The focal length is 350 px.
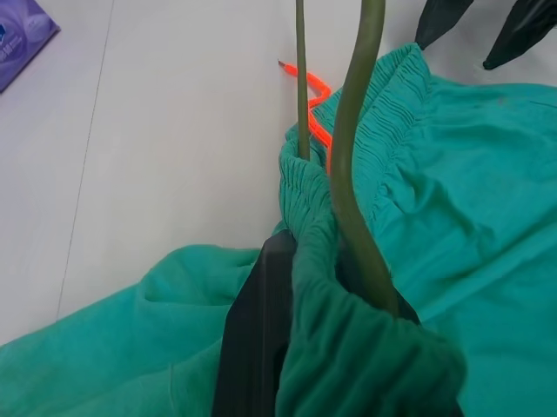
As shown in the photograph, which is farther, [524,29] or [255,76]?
[255,76]

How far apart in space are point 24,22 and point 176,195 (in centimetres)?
28.2

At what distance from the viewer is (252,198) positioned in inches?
8.63

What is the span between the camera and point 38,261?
0.237 m

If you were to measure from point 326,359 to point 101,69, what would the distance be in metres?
0.357

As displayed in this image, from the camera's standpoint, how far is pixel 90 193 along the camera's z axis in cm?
25.5

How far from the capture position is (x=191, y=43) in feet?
1.012

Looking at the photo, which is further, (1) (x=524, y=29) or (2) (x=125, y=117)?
(2) (x=125, y=117)

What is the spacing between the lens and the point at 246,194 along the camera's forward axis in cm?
22.2

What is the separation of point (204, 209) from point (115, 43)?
0.761 feet

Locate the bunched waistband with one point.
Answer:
(349,348)

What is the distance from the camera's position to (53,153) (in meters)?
0.285

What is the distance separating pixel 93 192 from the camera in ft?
0.835

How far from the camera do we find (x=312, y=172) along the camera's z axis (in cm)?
8.7

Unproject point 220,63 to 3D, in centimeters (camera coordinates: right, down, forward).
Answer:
(-4.8, -12.2, 28.6)

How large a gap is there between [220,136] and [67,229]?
0.128 metres

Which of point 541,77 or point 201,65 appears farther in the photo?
point 201,65

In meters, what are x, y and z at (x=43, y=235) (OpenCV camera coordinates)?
(-0.171, 0.019, 0.247)
